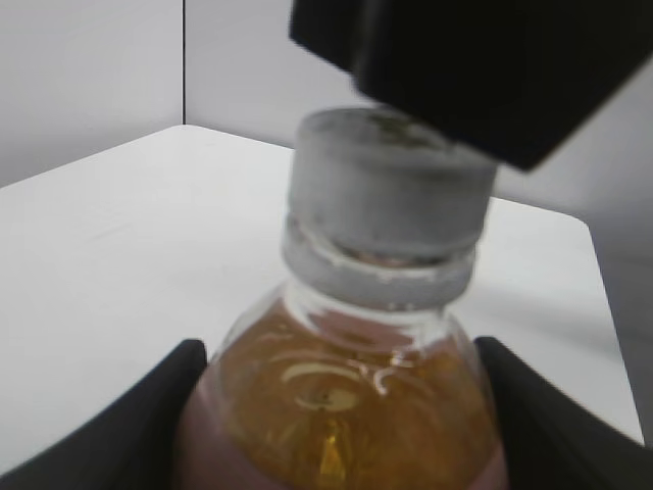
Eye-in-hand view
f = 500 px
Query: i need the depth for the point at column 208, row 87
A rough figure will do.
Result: 75 cm.
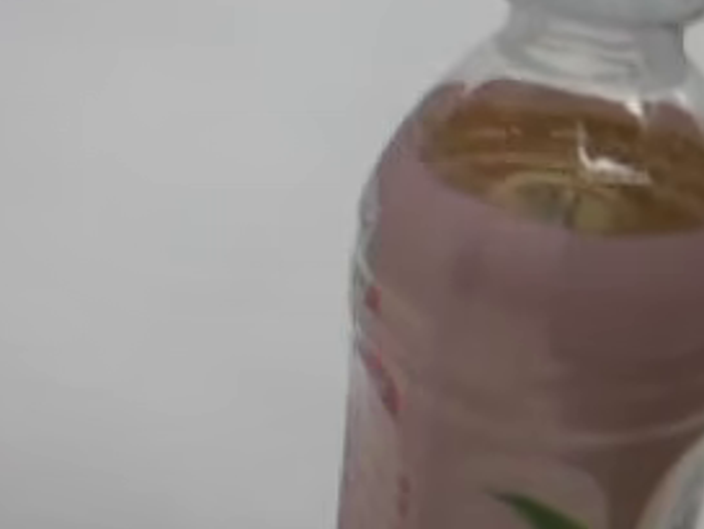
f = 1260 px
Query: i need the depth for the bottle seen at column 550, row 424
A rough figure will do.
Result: 18 cm.
